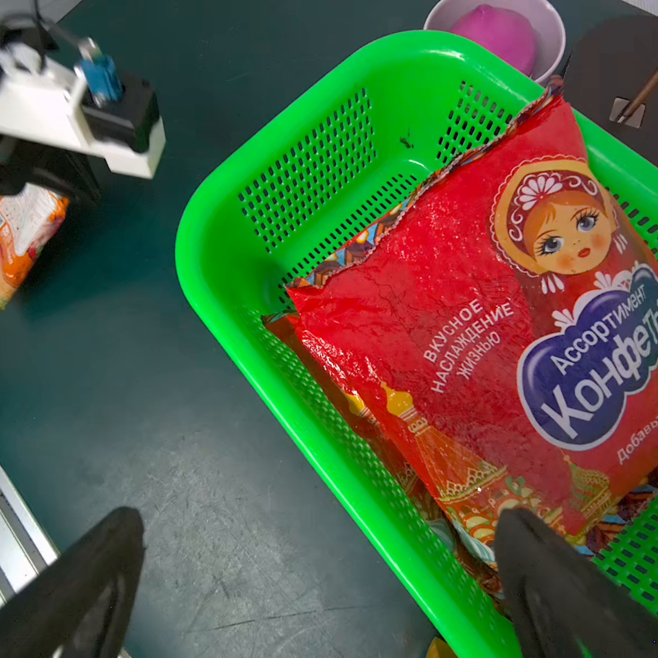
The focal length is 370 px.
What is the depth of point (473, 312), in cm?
22.2
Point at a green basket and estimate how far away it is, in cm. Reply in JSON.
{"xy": [315, 171], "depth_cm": 30.4}
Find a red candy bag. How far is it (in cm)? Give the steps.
Position in the image: (515, 319)
Edges: (399, 450), (653, 253)
Apparent size = √((653 - 399)² + (450 - 253)²) = 321 px
Physical size ≈ 19.0 cm
Distance = focal length · physical size / apparent size = 370 · 19.0 / 321 = 21.9 cm
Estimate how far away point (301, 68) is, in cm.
41.9
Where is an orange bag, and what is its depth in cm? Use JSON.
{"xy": [15, 250], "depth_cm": 32.3}
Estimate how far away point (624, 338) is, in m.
0.21
